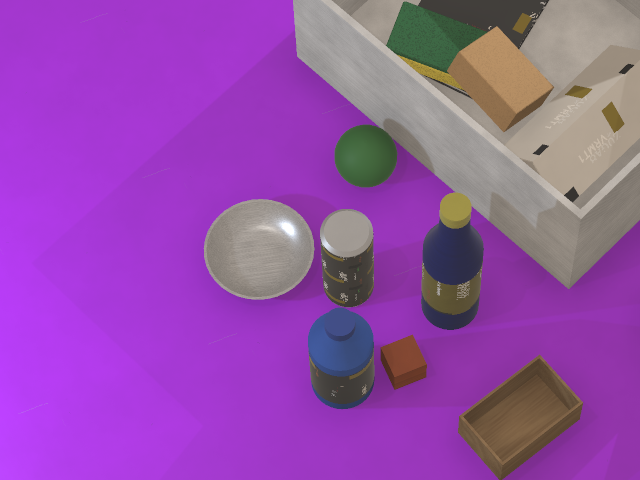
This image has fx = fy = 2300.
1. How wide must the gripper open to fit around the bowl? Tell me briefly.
For the bowl, the width is 0.4 ft.
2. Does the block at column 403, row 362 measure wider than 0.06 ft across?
Yes
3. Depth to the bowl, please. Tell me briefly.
The bowl lies at roughly 7.9 ft from the camera.
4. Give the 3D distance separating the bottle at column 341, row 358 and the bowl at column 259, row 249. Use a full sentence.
The distance of the bottle at column 341, row 358 from the bowl at column 259, row 249 is about 0.7 ft.
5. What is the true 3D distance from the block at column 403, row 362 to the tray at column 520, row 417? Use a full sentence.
The segment joining the block at column 403, row 362 and the tray at column 520, row 417 has a length of 0.4 ft.
